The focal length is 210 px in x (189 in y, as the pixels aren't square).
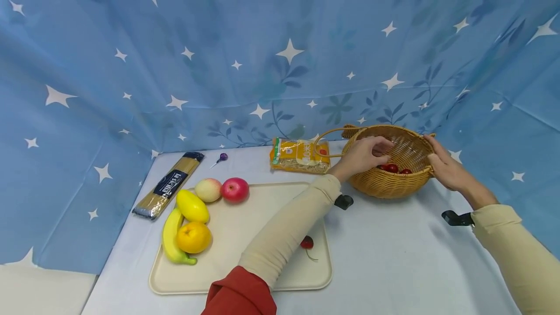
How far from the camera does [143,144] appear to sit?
0.695 meters

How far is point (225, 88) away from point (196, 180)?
1.093 ft

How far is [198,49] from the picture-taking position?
1.511 feet

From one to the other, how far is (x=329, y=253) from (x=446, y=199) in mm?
374

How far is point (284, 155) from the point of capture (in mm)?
681

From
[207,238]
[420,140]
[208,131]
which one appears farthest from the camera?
[208,131]

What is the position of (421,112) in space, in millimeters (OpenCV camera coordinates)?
(453, -158, 644)

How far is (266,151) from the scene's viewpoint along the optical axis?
0.764 meters

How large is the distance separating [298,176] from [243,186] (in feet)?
0.583

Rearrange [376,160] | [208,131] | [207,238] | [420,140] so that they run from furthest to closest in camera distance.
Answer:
[208,131], [420,140], [207,238], [376,160]

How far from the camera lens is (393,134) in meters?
0.631

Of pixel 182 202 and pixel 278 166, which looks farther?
pixel 278 166

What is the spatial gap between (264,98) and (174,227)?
1.487 ft

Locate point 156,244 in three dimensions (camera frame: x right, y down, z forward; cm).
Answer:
(-32.0, 25.8, 55.2)

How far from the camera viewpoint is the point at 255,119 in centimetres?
65.6

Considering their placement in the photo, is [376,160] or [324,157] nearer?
[376,160]

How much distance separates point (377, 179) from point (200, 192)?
1.545ft

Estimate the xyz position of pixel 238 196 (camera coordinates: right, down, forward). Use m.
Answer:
(-0.105, 0.121, 0.568)

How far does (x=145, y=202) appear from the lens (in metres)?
0.602

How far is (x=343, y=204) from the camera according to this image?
432 mm

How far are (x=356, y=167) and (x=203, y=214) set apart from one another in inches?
16.17

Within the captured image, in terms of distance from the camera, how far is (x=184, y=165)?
0.700 metres

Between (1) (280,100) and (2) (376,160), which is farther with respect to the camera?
(1) (280,100)
